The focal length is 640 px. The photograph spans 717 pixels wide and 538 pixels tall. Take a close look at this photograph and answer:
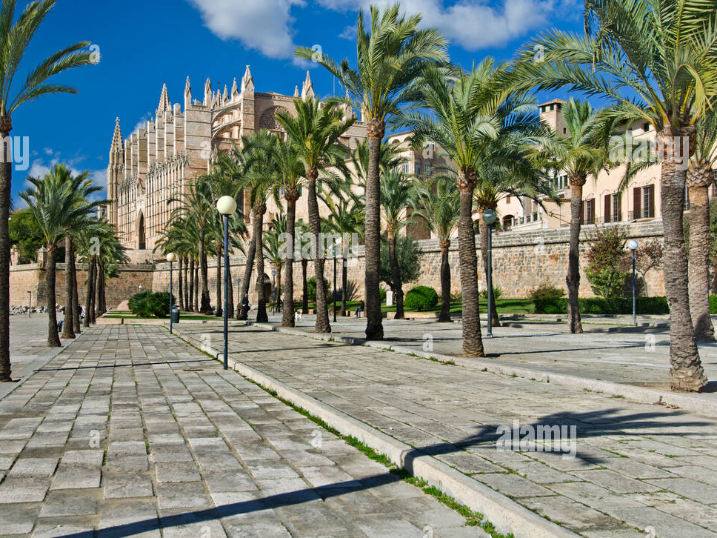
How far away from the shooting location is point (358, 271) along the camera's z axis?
2022 inches

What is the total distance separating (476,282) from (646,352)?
4.67 metres

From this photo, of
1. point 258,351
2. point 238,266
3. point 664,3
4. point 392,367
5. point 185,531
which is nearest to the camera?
point 185,531

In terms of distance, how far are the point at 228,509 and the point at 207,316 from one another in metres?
38.0

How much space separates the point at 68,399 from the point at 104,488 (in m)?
4.98

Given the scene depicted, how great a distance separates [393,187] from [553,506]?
27.8 meters

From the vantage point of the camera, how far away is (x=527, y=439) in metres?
6.31

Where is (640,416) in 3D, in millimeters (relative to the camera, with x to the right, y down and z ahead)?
(3283, 1731, 7677)

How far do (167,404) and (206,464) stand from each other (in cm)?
334

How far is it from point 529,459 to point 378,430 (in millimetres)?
1561

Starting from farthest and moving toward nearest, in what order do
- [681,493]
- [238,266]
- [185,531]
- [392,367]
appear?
[238,266] > [392,367] > [681,493] > [185,531]

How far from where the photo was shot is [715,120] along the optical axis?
16913mm

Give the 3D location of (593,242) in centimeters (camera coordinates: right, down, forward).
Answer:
(1299, -144, 3648)

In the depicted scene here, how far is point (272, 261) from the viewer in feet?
173

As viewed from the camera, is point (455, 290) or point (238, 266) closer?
point (455, 290)

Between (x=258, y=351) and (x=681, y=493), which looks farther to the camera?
(x=258, y=351)

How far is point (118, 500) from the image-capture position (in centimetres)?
450

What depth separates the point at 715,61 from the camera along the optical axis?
9287 millimetres

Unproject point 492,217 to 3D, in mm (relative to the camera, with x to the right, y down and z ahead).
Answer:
(4268, -1645, 20918)

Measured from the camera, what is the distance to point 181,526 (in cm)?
400

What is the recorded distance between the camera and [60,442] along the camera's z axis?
20.7 feet

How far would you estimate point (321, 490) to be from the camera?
4.83 metres

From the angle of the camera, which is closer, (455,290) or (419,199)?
(419,199)
